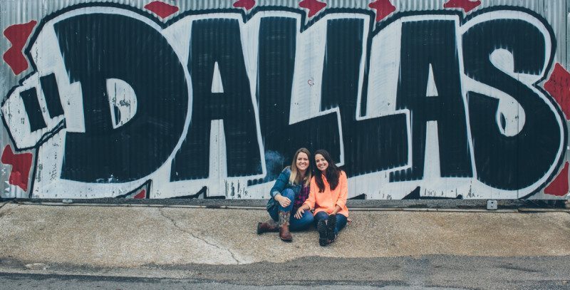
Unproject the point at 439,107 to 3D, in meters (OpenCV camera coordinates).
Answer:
(1.99, -0.48, 8.23)

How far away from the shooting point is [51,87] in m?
8.36

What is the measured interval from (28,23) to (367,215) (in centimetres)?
504

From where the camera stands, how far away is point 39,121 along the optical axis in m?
8.37

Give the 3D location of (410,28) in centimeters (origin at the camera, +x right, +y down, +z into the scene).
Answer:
(162, -150, 824)

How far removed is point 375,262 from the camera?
670 cm

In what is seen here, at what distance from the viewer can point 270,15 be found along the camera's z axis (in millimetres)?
8227

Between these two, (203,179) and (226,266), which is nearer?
(226,266)

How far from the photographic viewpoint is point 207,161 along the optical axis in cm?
827

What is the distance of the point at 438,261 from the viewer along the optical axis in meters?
6.71

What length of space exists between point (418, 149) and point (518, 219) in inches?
59.3

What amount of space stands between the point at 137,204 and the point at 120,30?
2.28 metres

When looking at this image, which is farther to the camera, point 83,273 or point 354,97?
point 354,97

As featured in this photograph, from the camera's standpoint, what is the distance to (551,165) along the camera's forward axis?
27.3ft

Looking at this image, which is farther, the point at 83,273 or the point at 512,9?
the point at 512,9

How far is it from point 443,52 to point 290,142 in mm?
2287

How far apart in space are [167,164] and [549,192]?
4.97 meters

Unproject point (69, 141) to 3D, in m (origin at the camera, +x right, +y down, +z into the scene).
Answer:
(-2.81, -0.05, 8.36)

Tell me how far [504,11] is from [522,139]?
1.67 meters

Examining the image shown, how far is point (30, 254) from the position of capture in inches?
274

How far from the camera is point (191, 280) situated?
604 cm
